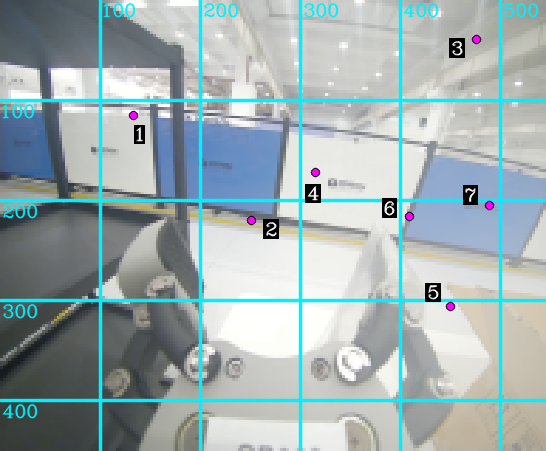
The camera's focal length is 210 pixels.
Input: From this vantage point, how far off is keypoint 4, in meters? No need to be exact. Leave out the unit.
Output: 2.2
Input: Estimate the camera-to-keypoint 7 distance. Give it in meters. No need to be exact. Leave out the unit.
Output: 2.0
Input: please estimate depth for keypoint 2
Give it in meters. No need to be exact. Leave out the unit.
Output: 2.6
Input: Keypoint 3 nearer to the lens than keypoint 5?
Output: no
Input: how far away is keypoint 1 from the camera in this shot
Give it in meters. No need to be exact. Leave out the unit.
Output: 2.2
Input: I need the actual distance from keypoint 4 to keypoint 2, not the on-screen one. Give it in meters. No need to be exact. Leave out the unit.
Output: 1.0
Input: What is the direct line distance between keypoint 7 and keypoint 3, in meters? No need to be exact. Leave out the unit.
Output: 3.8
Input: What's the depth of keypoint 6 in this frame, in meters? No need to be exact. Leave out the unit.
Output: 2.2
